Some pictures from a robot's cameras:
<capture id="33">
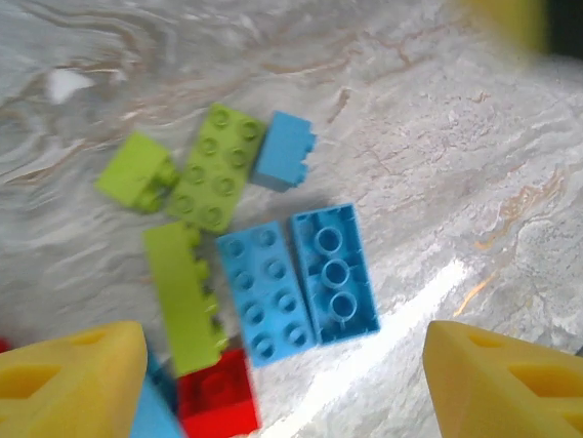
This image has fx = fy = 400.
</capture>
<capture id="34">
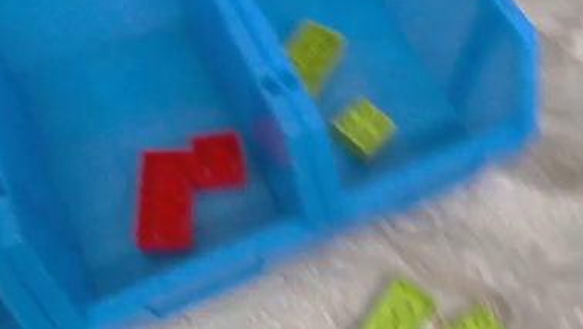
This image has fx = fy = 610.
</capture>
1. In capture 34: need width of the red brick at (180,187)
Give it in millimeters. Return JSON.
{"answer_mm": 32}
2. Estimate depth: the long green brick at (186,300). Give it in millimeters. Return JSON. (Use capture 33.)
{"answer_mm": 174}
